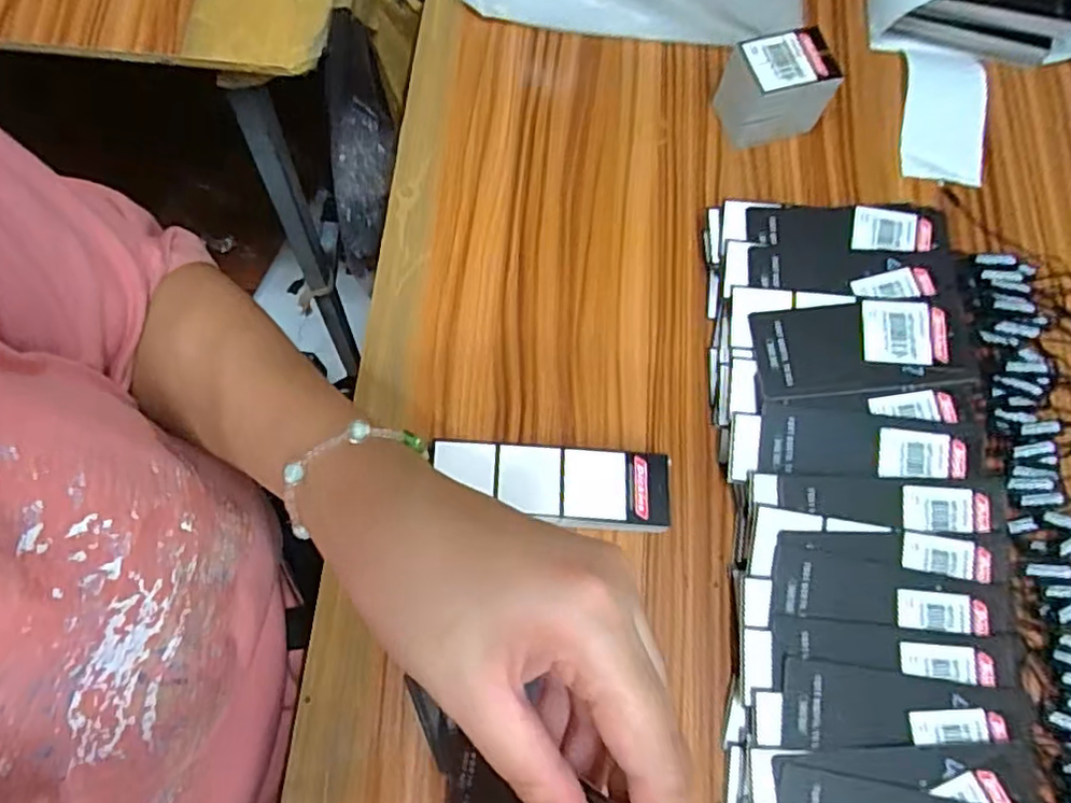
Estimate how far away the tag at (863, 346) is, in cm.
35.3
